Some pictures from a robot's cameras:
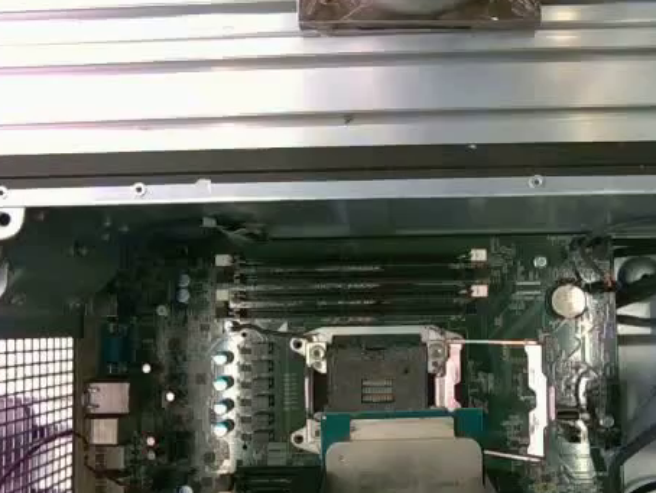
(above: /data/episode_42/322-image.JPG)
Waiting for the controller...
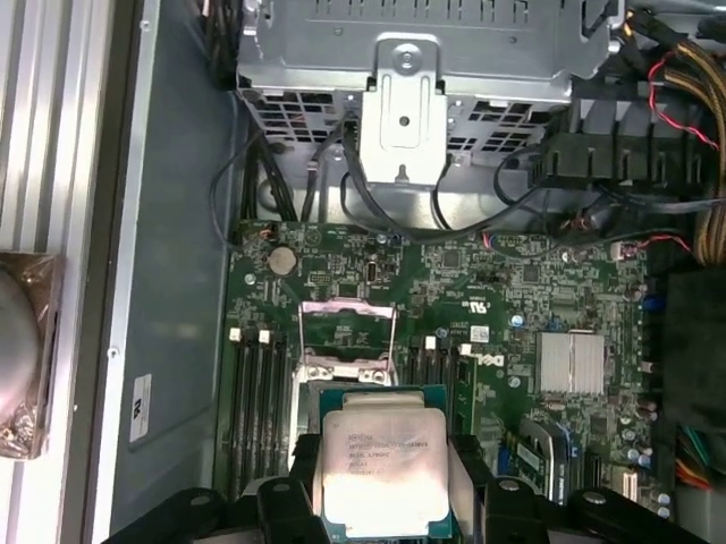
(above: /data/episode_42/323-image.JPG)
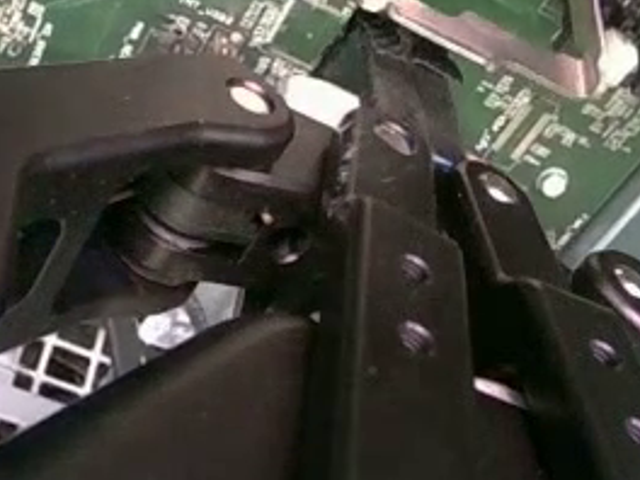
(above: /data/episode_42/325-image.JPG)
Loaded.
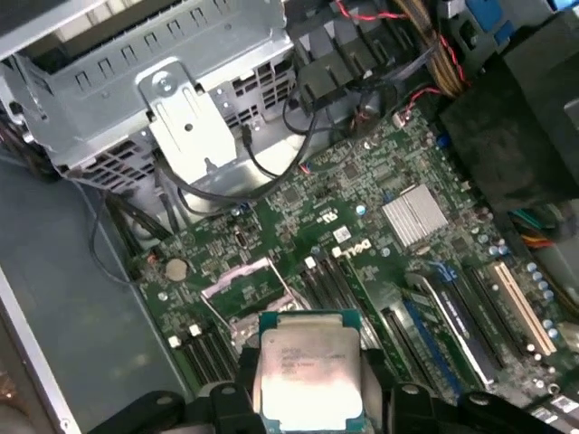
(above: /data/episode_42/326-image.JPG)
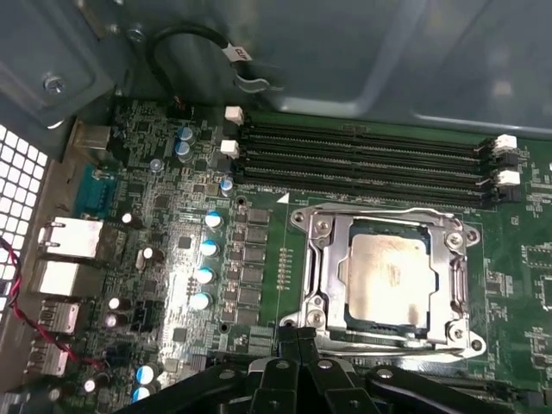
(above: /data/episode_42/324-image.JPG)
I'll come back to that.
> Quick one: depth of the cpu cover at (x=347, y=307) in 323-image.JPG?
327 mm
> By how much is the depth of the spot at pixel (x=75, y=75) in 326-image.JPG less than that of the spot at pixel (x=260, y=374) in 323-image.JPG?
68 mm
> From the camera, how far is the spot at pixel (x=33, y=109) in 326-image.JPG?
209 mm
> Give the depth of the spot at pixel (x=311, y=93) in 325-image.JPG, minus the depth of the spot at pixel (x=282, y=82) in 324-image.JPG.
-46 mm
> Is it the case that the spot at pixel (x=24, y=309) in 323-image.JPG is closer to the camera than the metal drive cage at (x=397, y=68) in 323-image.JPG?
no
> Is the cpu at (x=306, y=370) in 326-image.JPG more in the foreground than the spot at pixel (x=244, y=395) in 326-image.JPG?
no
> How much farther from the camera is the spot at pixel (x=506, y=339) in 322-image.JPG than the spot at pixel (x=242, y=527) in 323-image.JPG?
231 mm
